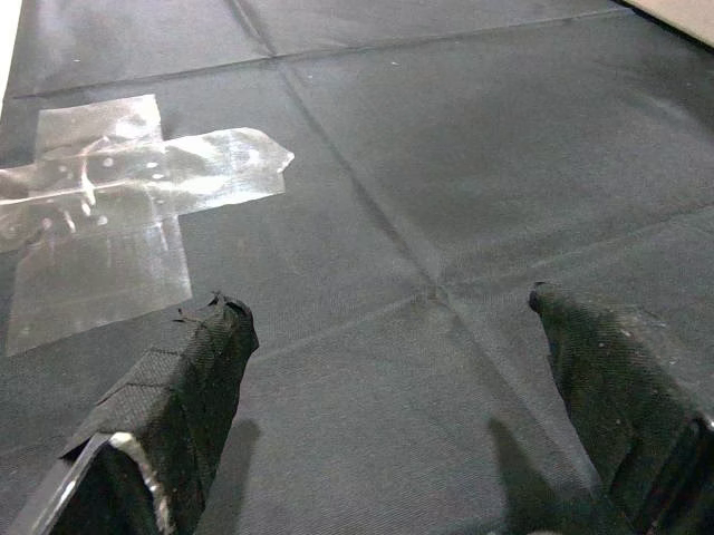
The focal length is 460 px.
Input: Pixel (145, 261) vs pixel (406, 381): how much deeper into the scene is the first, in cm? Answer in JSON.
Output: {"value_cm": 3.2}
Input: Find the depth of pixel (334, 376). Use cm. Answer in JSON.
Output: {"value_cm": 18.0}
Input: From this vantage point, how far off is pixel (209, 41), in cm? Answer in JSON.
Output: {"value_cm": 35.8}
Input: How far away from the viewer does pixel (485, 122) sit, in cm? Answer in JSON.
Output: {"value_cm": 29.6}
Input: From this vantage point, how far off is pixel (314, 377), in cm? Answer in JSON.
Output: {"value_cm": 17.9}
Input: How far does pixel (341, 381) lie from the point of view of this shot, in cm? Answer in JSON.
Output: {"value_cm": 17.8}
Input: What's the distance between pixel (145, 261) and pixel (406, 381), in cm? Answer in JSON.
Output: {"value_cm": 13.2}
